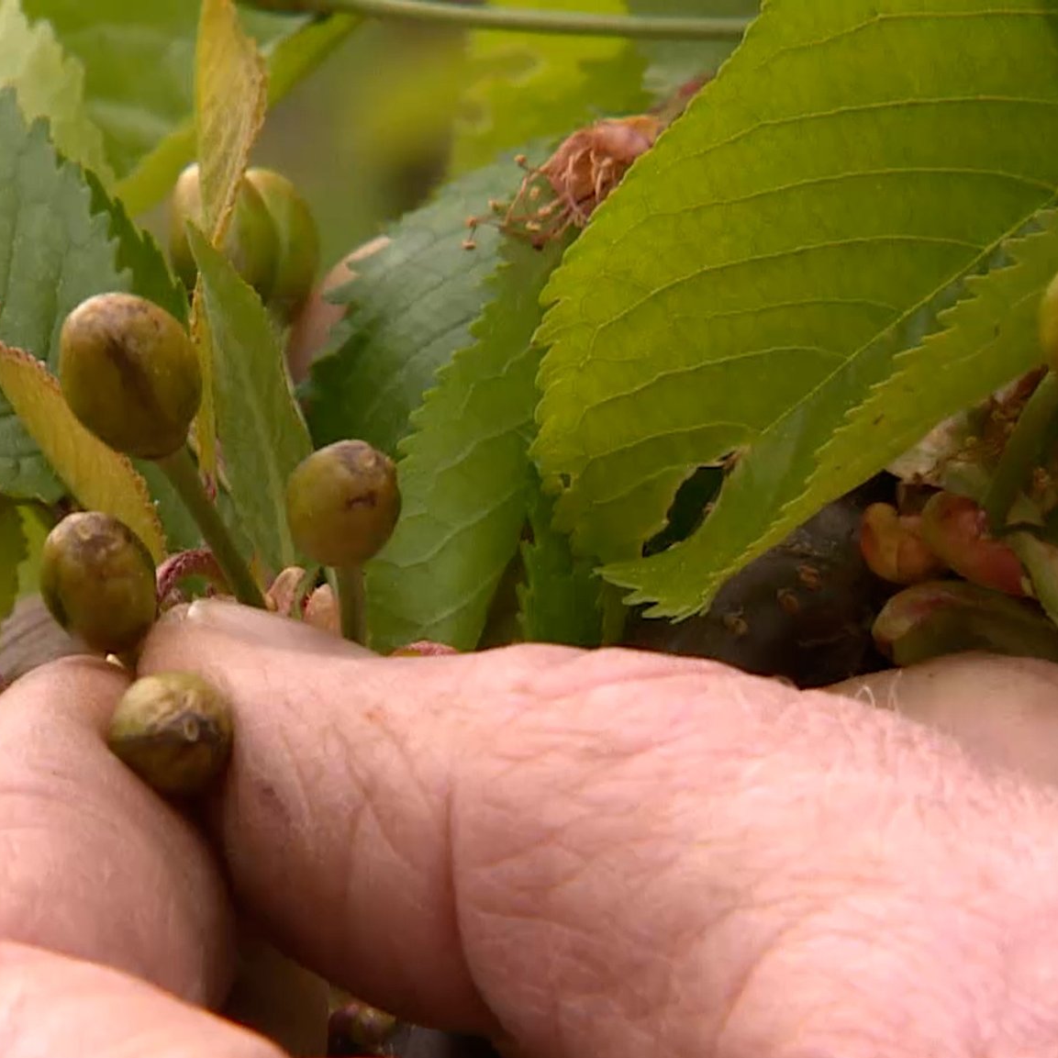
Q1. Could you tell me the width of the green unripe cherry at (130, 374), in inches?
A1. 0.3 in

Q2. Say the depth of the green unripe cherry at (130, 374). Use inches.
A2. 7.1 in

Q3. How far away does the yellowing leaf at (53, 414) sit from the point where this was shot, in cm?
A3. 19.8 cm

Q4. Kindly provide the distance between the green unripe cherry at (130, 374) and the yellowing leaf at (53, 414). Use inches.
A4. 0.7 in

